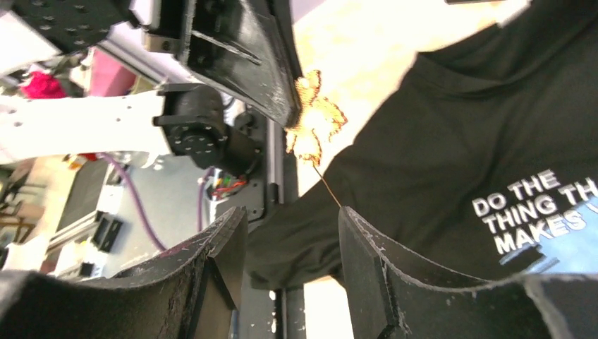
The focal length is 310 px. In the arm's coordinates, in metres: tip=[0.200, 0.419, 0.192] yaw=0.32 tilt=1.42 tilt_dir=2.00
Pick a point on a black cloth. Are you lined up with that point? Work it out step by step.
Black cloth: pixel (484, 125)
Spot straight below the gripper: (406, 273)
Error right in the image ≈ 0.098 m
Error up in the image ≈ 0.119 m
Image right, in the arm's axes = (cos(yaw), sin(yaw)) = (cos(0.32), sin(0.32)) = (0.949, 0.315)
Image up, in the arm's axes = (-sin(yaw), cos(yaw)) = (-0.315, 0.949)
Move = error right * image right + error up * image up = 0.098 * (0.949, 0.315) + 0.119 * (-0.315, 0.949) = (0.056, 0.144) m
Goal = tip + move = (0.200, 0.419) + (0.056, 0.144) = (0.256, 0.563) m
Distance to move = sqrt(0.056^2 + 0.144^2) = 0.155 m
Lined up (within 0.02 m)? 0.155 >= 0.02, so no
